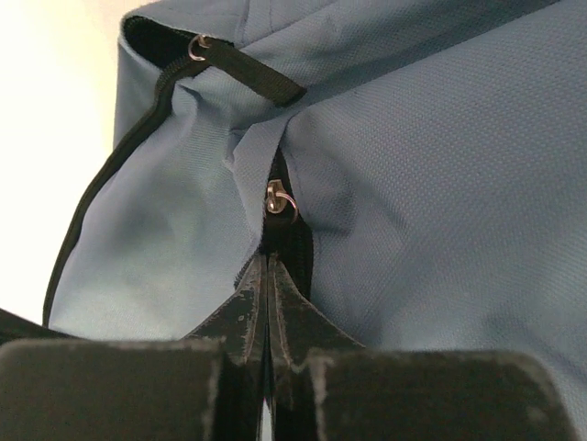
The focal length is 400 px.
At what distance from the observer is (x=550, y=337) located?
113mm

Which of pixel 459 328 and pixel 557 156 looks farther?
pixel 459 328

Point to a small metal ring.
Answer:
(282, 196)

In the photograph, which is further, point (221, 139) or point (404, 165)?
point (221, 139)

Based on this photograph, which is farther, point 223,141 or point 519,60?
point 223,141

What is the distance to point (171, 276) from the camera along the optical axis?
0.667 feet

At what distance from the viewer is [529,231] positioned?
0.367ft

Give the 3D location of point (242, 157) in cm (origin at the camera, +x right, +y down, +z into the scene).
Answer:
(-2.0, -2.5, 15.6)

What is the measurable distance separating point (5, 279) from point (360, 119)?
574 mm

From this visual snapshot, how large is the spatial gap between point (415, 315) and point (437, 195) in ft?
0.136

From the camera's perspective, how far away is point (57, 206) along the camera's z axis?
0.383 m

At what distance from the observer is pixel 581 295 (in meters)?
0.108

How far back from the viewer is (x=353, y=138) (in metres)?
0.134

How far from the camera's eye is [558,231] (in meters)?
0.108

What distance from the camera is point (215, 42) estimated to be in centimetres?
15.0

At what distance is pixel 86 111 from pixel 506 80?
1.024 ft

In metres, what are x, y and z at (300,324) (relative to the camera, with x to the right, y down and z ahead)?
(0.001, 0.022, 0.086)
